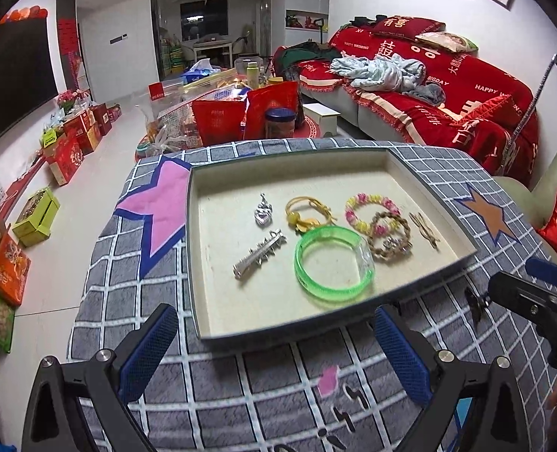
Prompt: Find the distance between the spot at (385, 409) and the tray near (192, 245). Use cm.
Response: 21.4

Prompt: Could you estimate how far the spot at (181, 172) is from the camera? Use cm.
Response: 31.8

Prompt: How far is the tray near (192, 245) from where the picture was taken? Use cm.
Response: 20.1

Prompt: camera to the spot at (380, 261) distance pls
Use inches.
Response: 8.5

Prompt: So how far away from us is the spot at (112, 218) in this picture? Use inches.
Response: 9.9

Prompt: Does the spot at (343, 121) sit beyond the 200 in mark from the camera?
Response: no

